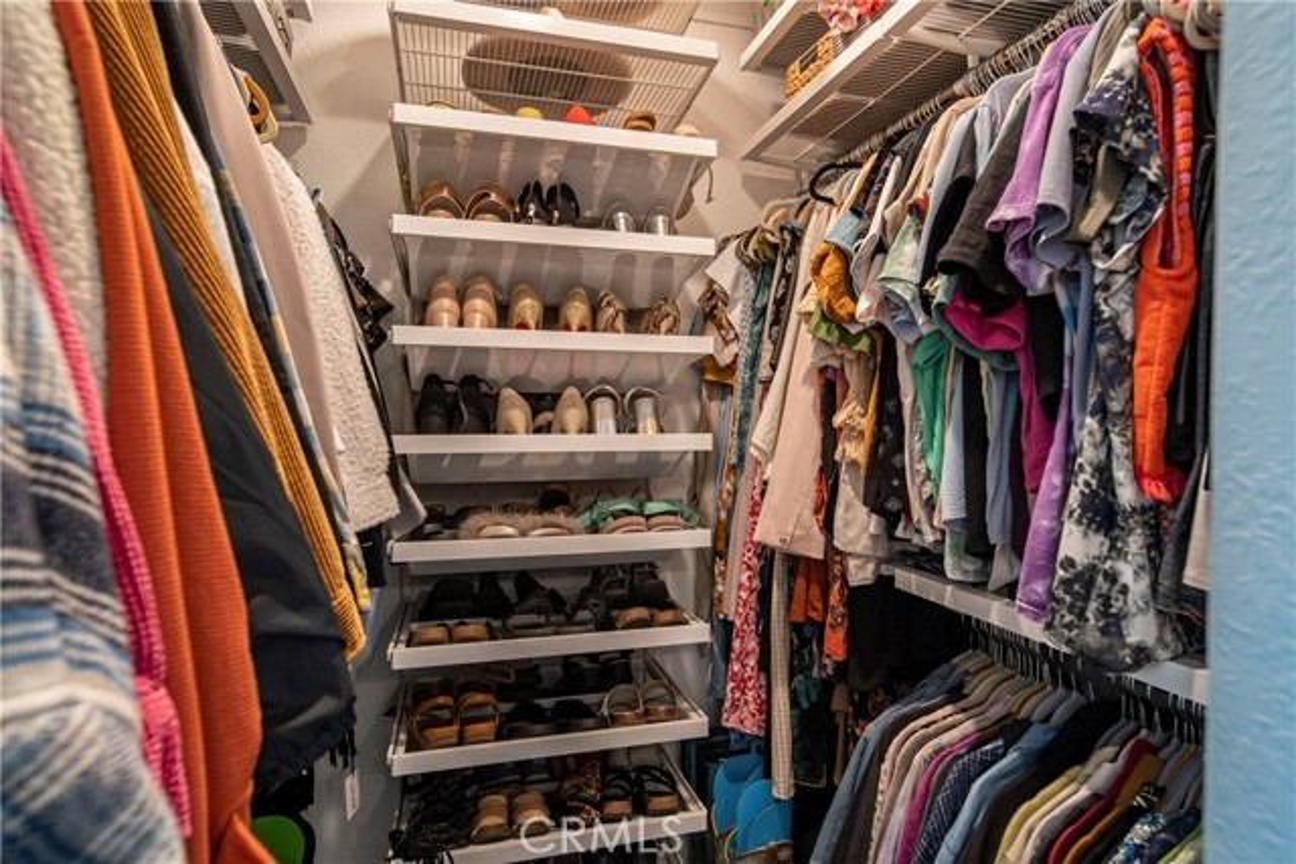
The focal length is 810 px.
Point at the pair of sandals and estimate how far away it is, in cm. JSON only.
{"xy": [638, 516], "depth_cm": 174.5}
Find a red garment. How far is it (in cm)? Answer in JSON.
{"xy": [1165, 257], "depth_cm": 94.3}
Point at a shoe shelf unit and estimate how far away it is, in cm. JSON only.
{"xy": [545, 357], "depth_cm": 172.0}
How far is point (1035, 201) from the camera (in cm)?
100.2
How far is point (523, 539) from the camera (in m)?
1.632
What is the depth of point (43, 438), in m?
0.534
